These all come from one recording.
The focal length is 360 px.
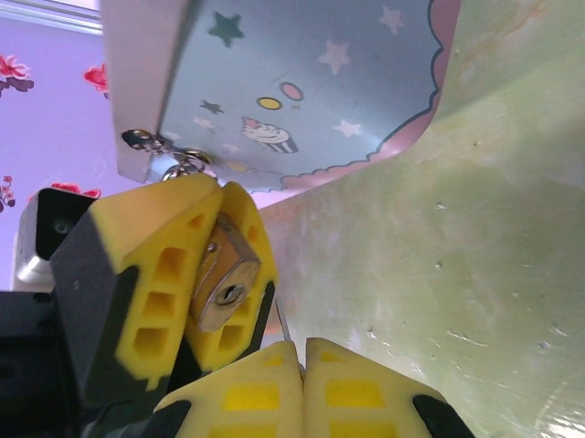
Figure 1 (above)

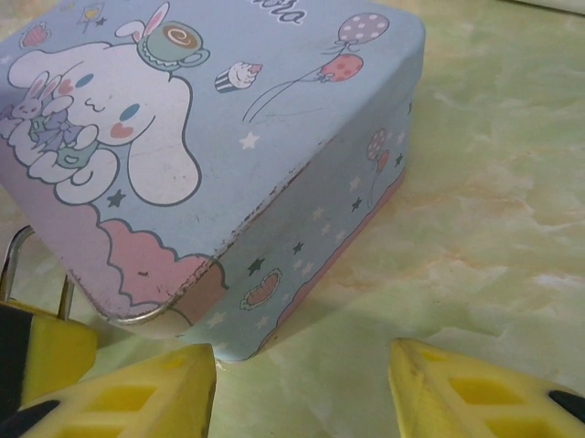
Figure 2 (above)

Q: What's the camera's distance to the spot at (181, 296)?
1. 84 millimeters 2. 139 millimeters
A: 1
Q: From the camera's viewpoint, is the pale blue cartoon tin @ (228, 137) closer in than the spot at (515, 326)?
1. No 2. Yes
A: 2
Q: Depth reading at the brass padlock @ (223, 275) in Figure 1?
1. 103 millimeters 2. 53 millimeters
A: 1
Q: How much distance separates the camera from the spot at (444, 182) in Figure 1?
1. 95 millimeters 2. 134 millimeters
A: 2
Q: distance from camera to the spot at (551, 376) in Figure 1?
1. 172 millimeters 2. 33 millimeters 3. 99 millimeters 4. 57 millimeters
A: 3
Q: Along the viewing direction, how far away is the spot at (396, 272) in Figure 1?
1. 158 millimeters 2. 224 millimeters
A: 1
